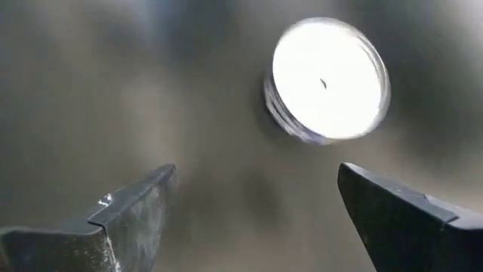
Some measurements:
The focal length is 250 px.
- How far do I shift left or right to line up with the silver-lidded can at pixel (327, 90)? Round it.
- Right by 0.05 m.
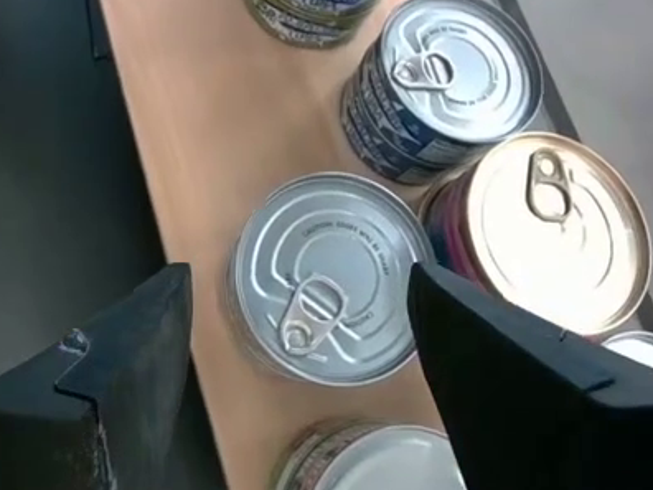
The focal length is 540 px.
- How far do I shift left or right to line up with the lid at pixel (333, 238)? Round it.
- Right by 0.02 m.
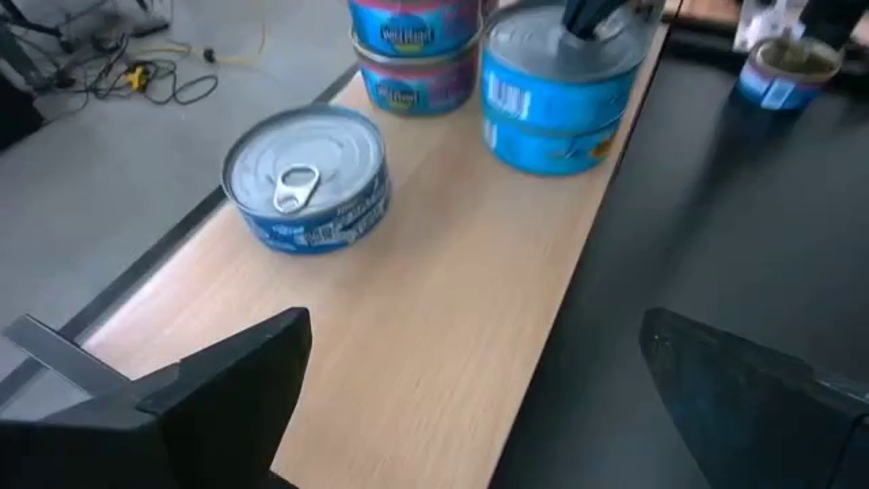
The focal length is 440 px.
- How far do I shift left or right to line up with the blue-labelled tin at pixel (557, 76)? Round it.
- Right by 0.05 m.
